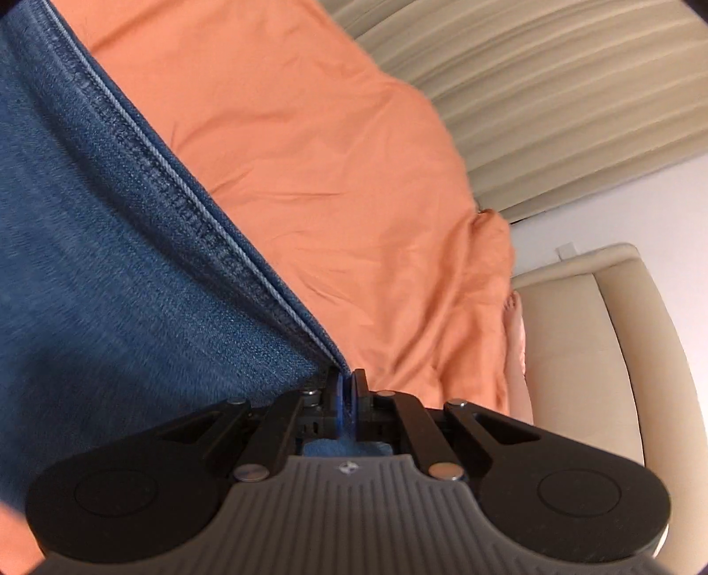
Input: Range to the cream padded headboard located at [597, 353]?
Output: 74.6 cm or so.
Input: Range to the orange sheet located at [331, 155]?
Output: 29.1 cm or so.
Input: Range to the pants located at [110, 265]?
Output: 10.9 cm or so.
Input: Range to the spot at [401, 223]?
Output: 35.0 cm or so.
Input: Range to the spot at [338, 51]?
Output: 40.7 cm or so.
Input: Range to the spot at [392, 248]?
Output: 32.6 cm or so.
